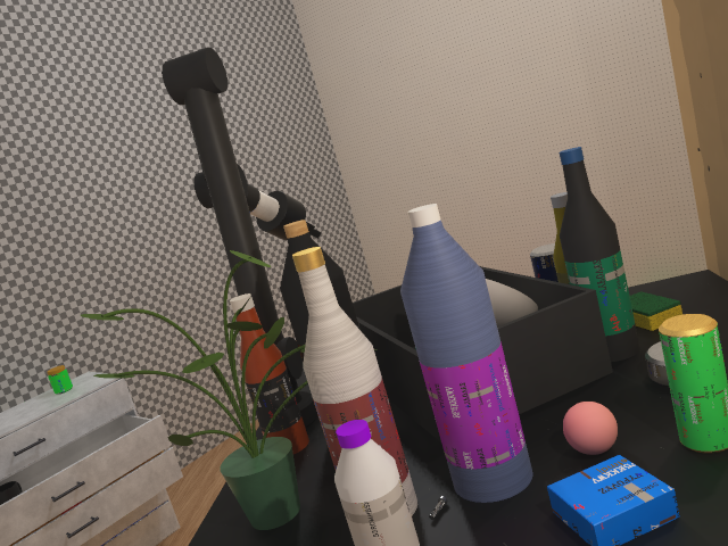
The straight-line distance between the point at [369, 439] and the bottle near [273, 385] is 12.8 inches.
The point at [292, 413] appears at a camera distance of 35.7 inches.
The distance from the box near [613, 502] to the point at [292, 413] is 18.2 inches.
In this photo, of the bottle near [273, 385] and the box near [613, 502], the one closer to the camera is the box.
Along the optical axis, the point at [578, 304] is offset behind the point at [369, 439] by 10.3 inches.
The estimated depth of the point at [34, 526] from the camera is 82.3 inches.
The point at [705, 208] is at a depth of 43.9 inches.
